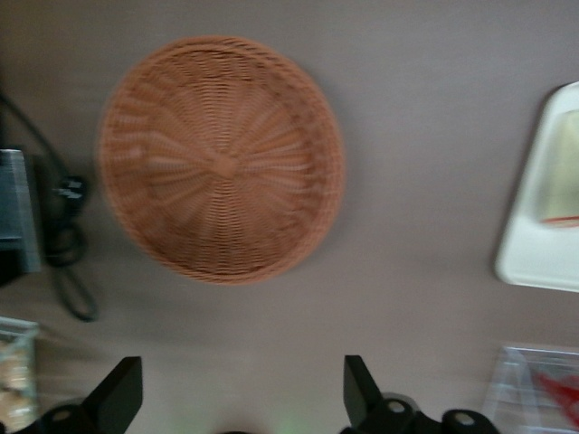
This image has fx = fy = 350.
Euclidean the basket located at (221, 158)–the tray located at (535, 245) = 43.7 cm.
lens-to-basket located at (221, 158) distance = 45.3 cm.
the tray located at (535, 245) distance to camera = 47.4 cm.
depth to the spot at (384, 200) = 46.9 cm.
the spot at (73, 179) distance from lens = 45.6 cm.
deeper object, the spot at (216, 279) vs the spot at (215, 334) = The spot at (215, 334).
